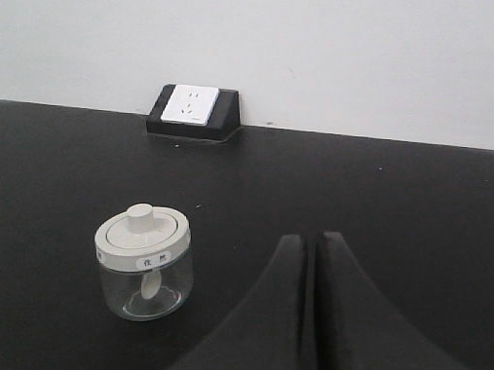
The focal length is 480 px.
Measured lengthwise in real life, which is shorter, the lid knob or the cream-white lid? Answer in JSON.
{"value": "lid knob"}
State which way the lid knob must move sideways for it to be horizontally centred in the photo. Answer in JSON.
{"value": "right"}
